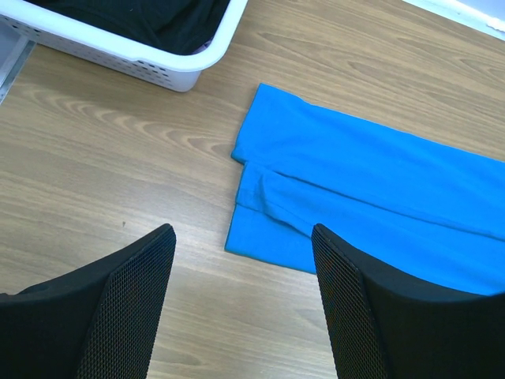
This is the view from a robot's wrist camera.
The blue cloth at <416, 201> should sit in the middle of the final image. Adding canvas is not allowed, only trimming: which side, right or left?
left
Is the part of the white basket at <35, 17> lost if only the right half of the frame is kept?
yes
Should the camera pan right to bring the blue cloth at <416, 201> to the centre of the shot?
yes
